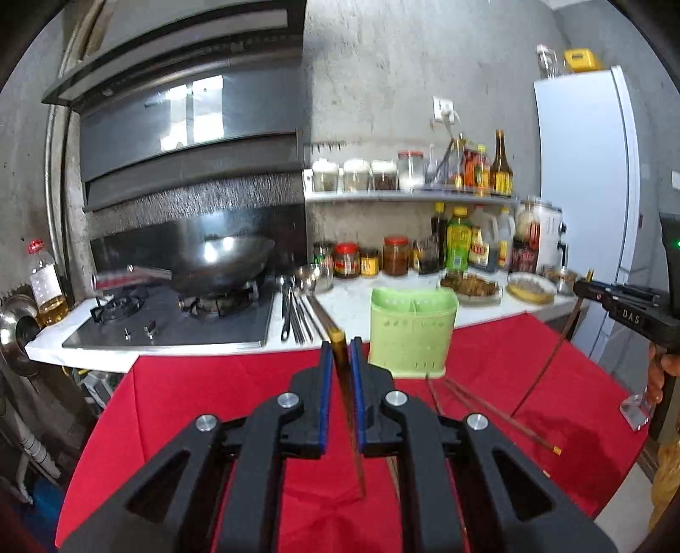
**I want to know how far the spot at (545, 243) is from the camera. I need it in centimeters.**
about 77.2 centimeters

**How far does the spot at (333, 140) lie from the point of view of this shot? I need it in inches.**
about 30.3 inches

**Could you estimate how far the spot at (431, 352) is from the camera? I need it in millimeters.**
about 406 millimeters

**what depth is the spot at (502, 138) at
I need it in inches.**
about 28.6 inches

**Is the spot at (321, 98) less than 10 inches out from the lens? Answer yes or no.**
no

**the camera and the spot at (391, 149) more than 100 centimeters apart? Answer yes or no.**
no

